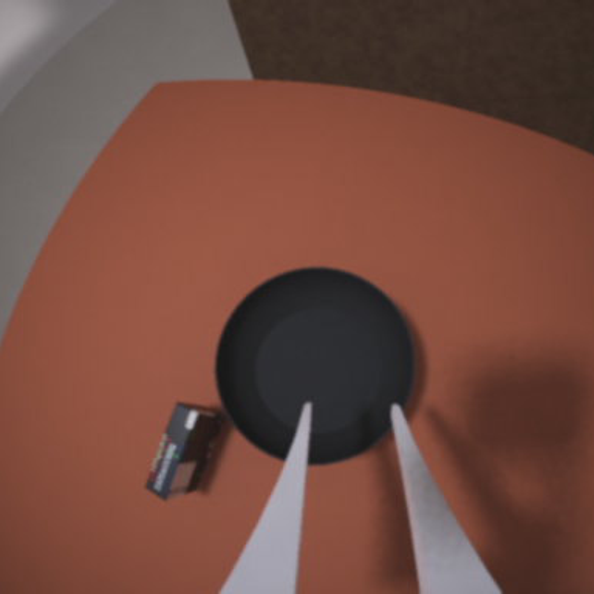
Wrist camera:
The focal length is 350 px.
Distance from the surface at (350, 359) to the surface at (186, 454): 4in
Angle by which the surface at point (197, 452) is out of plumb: 0°
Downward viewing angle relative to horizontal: 67°
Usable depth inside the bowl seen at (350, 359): 1in
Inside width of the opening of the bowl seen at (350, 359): 4in
